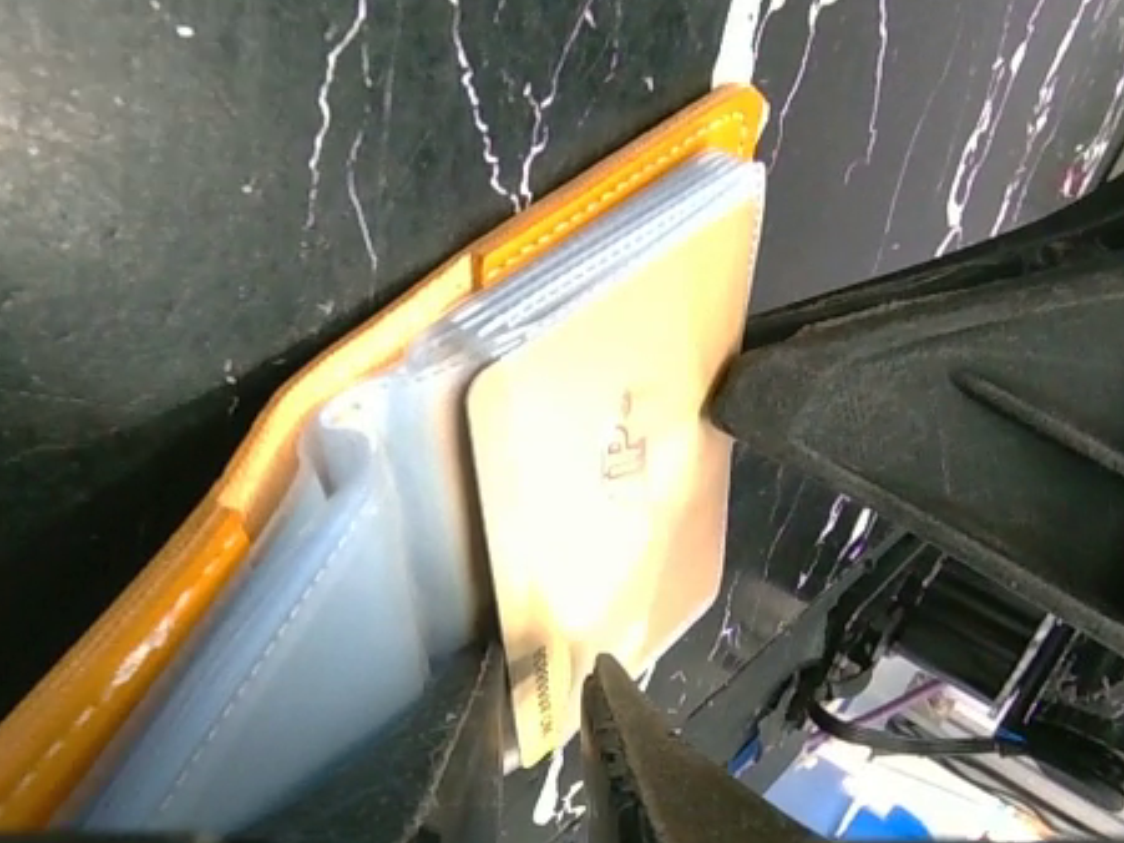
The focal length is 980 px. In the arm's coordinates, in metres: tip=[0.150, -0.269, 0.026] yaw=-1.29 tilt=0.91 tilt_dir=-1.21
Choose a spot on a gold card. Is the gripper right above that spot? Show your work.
Gold card: pixel (599, 455)
Going straight down, the gripper lands at: (538, 672)
Error right in the picture ≈ 0.015 m
Error up in the picture ≈ 0.033 m
Picture right, in the arm's axes = (cos(yaw), sin(yaw)) = (cos(-1.29), sin(-1.29)) = (0.277, -0.961)
Picture up, in the arm's axes = (-sin(yaw), cos(yaw)) = (0.961, 0.277)
Move = error right × picture right + error up × picture up = 0.015 × (0.277, -0.961) + 0.033 × (0.961, 0.277) = (0.036, -0.005) m
Goal = tip + move = (0.150, -0.269) + (0.036, -0.005) = (0.186, -0.274) m
Distance to move = √(0.036² + (-0.005)²) = 0.036 m
Lined up (within 0.02 m)? 0.036 ≥ 0.02, so no
